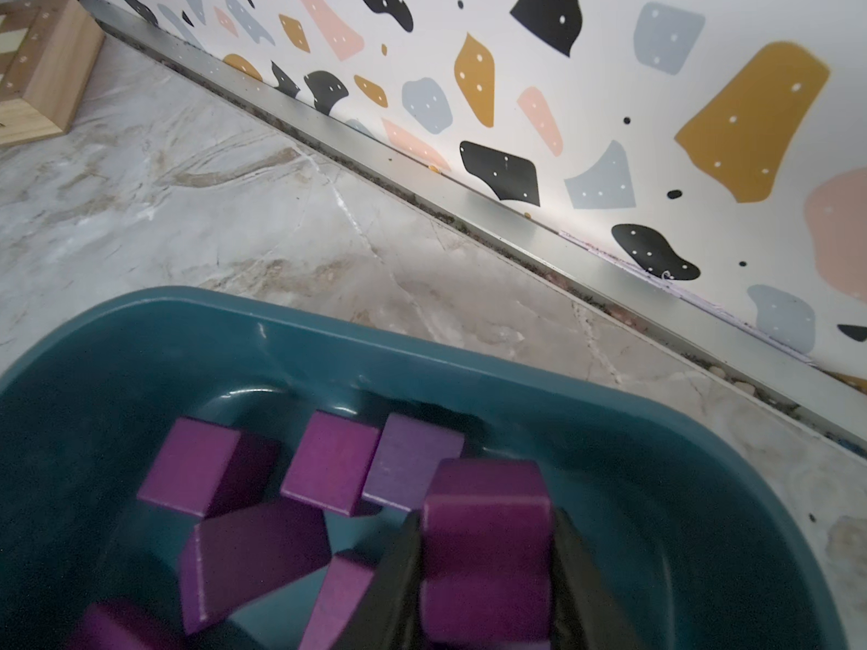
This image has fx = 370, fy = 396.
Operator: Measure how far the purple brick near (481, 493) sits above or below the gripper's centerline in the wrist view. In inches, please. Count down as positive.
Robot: -0.6
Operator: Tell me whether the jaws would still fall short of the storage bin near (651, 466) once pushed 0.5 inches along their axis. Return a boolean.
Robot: True
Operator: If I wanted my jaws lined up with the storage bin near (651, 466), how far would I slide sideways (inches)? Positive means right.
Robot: +2.1
